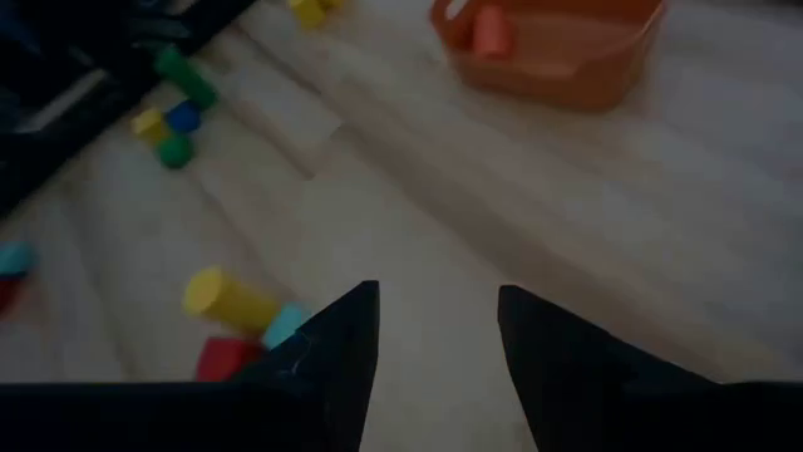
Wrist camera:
**Say which of the red block at [230, 353] and the orange block at [492, 24] is closer to the gripper's fingertips.
[1] the orange block
[2] the red block**
2

**Should the arm shift up or down, in the image from its camera, to be aimed at the yellow block at [218, 299]?
[1] up
[2] down**
2

**Tell me the sideways distance I'd have to cover to line up with the yellow block at [218, 299].
[1] right: 12 cm
[2] left: 12 cm**
2

**If I'm looking through this camera, how far away is the yellow block at [218, 299]?
[1] 82 cm
[2] 25 cm
[3] 14 cm
[4] 45 cm**
2

